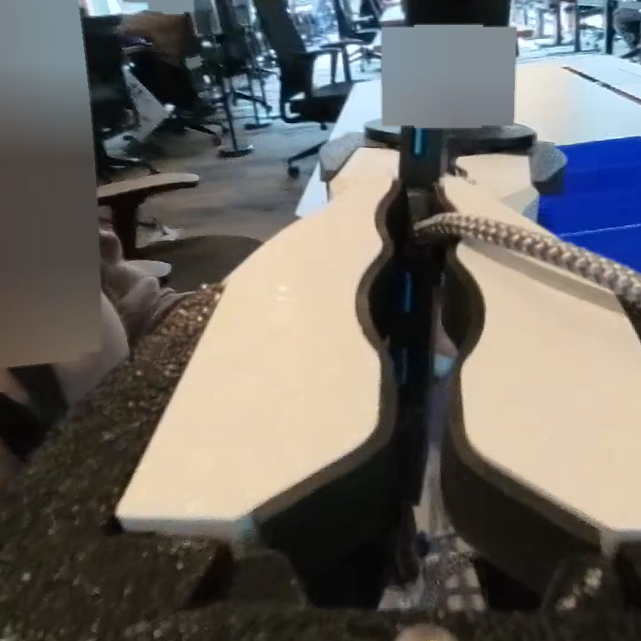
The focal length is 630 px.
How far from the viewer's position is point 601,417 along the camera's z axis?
73 millimetres

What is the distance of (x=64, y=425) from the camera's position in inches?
3.25

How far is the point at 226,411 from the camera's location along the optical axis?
0.264ft

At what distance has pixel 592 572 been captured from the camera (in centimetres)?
6.0

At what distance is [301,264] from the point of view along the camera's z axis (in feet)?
0.332

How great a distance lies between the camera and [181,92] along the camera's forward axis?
14.729ft

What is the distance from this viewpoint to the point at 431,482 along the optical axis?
35.3 centimetres
